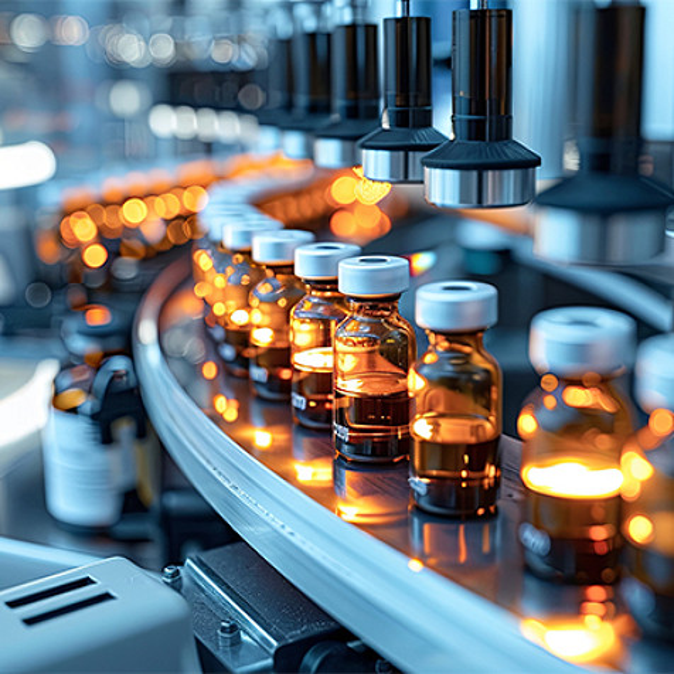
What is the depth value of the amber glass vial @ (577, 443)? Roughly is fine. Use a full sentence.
The distance from the camera to the amber glass vial @ (577, 443) is 32 cm.
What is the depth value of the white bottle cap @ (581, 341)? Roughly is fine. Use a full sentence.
The distance from the camera to the white bottle cap @ (581, 341) is 31 cm.
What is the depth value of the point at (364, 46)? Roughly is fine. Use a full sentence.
The distance from the camera to the point at (364, 46) is 46 cm.
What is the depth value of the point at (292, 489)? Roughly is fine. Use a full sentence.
The distance from the camera to the point at (292, 489) is 37 cm.
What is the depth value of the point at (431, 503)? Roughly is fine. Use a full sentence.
The distance from the camera to the point at (431, 503) is 36 cm.
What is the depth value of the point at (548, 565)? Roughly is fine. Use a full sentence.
The distance from the camera to the point at (548, 565) is 32 cm.
